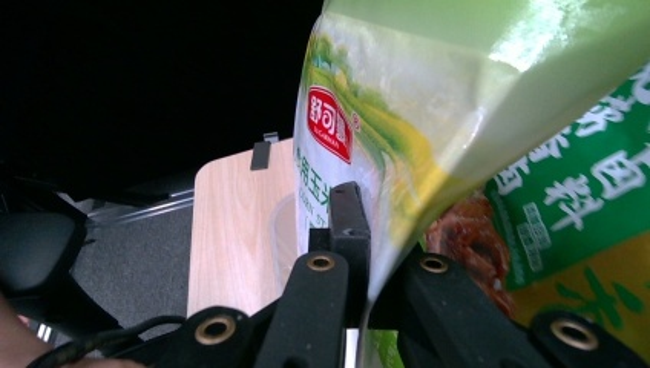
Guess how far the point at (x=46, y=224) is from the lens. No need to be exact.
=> 340 mm
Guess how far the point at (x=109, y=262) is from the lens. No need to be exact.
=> 1160 mm
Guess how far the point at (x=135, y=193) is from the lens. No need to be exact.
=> 1247 mm
